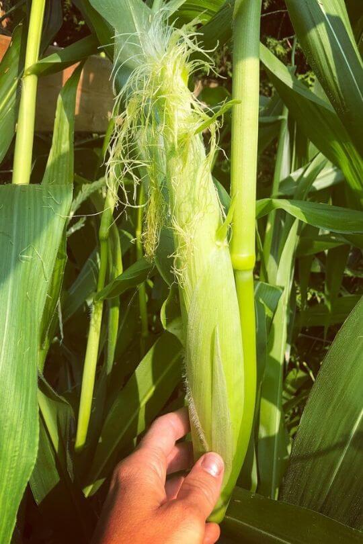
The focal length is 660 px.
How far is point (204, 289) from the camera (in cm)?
40.8
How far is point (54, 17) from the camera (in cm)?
60.2
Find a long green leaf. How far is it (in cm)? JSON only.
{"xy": [58, 176], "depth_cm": 53.4}
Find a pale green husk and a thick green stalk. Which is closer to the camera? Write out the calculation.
Pale green husk: pixel (195, 232), depth: about 40.9 cm
Thick green stalk: pixel (95, 329), depth: about 53.6 cm
Compare the depths: 40.9 < 53.6
Answer: pale green husk
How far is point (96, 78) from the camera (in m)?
0.72
